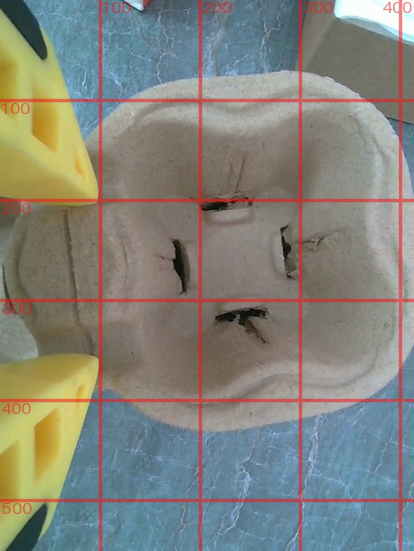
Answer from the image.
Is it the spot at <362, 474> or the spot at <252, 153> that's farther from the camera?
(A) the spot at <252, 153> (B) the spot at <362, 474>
(B) the spot at <362, 474>

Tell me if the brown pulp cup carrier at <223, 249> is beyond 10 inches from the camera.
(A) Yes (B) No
(B) No

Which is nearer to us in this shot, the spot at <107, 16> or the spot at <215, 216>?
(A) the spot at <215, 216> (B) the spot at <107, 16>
(A) the spot at <215, 216>

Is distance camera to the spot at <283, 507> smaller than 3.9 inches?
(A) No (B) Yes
(A) No

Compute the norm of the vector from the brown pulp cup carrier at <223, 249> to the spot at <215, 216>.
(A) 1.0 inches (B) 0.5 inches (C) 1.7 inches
(B) 0.5 inches

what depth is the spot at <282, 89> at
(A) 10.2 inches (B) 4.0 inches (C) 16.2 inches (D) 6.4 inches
(B) 4.0 inches

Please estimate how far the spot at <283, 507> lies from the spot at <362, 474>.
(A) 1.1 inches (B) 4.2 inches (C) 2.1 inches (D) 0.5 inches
(C) 2.1 inches

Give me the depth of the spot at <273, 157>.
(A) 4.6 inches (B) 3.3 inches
(A) 4.6 inches

